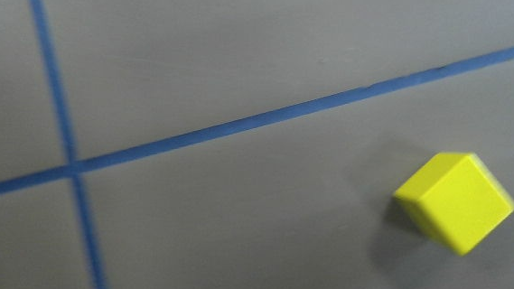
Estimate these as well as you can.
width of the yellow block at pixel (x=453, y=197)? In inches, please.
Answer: Around 2.3 inches across.
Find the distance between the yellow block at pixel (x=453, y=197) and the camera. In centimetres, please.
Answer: Roughly 25.4 centimetres.
